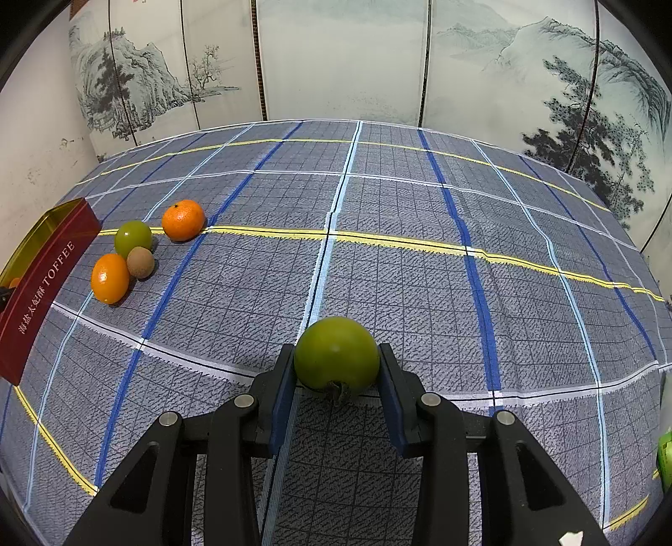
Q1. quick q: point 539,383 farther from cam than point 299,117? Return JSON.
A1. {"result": false}

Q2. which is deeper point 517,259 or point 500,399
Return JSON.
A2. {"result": "point 517,259"}

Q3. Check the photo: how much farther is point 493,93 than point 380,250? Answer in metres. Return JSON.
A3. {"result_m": 0.287}

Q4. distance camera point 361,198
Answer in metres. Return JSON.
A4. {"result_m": 0.220}

